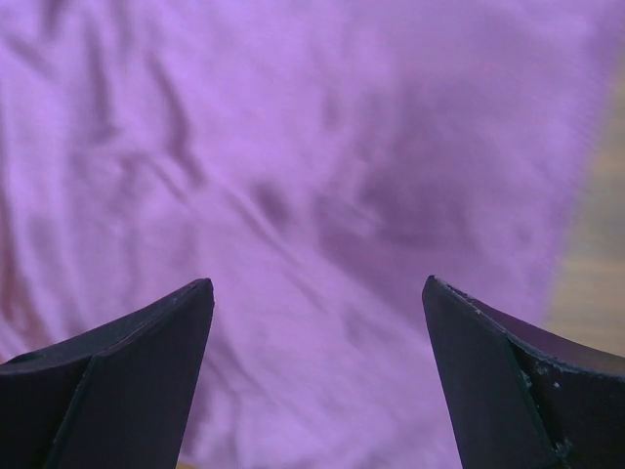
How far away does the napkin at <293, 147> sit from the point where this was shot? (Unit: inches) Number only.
8.1
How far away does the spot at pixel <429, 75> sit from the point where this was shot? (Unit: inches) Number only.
7.1
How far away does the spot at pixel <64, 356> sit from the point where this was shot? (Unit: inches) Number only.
2.9
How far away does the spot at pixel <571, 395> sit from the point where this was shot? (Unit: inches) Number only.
2.4
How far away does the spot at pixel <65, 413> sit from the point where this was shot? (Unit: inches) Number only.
2.5
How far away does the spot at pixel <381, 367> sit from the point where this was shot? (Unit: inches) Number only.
9.3
